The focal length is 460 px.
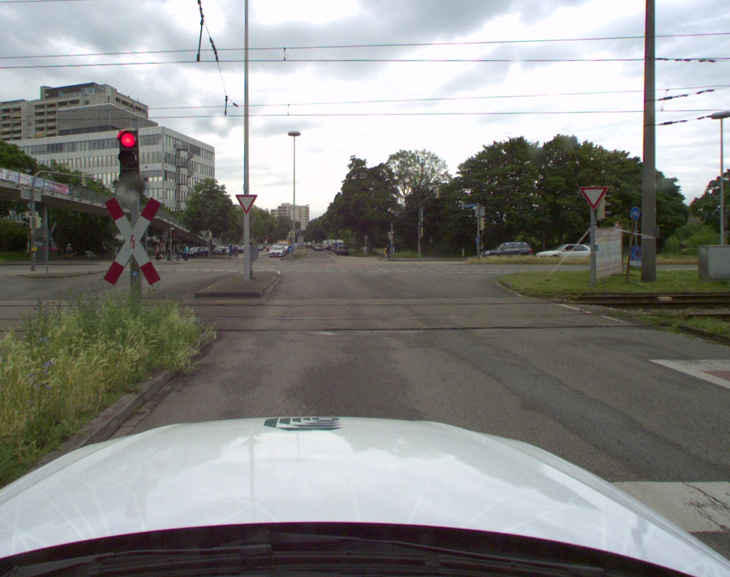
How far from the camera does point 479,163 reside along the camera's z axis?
55842 millimetres

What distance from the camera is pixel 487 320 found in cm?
973

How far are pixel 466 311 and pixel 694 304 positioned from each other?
678cm

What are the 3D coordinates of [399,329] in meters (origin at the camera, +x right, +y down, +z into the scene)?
(0.55, 0.70, 8.57)

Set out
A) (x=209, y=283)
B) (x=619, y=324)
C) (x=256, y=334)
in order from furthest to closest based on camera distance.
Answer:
(x=209, y=283) → (x=619, y=324) → (x=256, y=334)

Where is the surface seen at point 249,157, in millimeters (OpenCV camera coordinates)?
(-4432, -4890, 16702)

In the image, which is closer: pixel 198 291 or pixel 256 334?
pixel 256 334

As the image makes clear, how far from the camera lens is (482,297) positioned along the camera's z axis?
14074mm

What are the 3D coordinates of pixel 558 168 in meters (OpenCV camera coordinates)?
(21.11, -13.41, 54.18)

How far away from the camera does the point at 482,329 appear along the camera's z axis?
8.59 m

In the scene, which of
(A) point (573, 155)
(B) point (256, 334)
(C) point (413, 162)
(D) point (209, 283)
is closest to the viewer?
(B) point (256, 334)

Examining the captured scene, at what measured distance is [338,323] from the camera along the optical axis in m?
9.07

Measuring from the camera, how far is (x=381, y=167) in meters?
66.3

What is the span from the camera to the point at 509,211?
5210 cm

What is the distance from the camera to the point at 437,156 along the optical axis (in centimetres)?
6909

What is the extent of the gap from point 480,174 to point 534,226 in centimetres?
816

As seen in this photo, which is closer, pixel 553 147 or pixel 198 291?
pixel 198 291

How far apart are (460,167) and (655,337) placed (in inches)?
2099

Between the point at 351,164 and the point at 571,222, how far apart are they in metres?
29.4

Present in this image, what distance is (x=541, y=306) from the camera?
1191 centimetres

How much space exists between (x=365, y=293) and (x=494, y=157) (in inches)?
1816

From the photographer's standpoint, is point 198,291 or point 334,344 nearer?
point 334,344

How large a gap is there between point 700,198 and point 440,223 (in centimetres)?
3294
